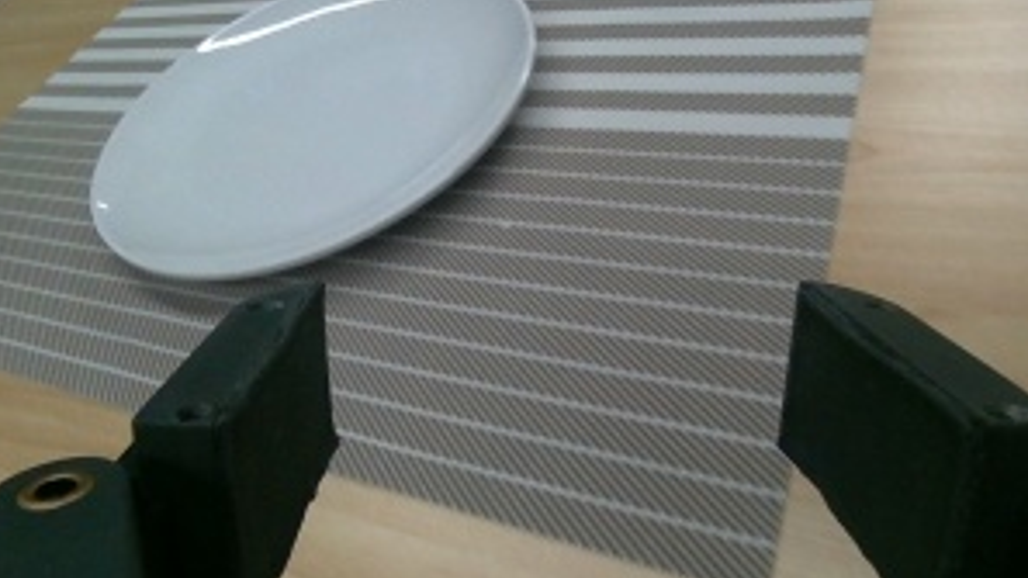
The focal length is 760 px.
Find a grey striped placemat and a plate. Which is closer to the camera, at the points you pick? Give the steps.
Grey striped placemat: at (562, 313), depth ≈ 23.2 cm
Plate: at (337, 105), depth ≈ 34.3 cm
Depths: 23.2 < 34.3
Closer to the camera: grey striped placemat
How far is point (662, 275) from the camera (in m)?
0.23
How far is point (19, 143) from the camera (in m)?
0.41
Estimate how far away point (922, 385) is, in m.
0.07
